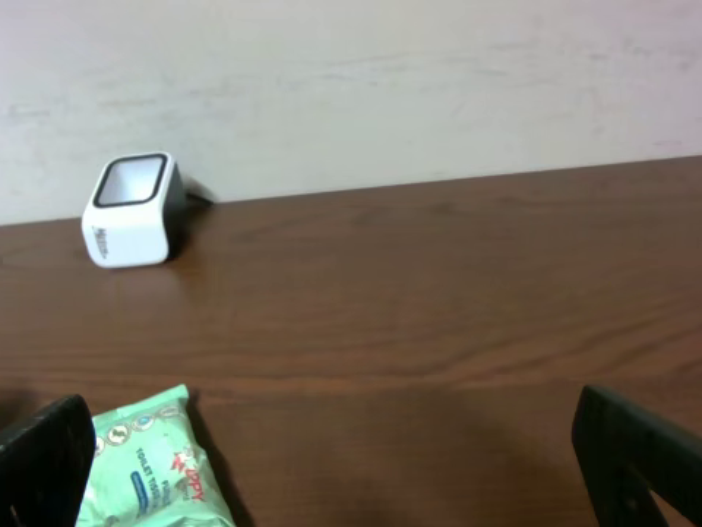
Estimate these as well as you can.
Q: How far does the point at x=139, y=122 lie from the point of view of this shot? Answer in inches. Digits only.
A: 21.4
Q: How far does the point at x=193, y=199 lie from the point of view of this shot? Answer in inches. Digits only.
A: 23.5
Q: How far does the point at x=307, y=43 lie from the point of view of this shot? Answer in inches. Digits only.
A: 19.8
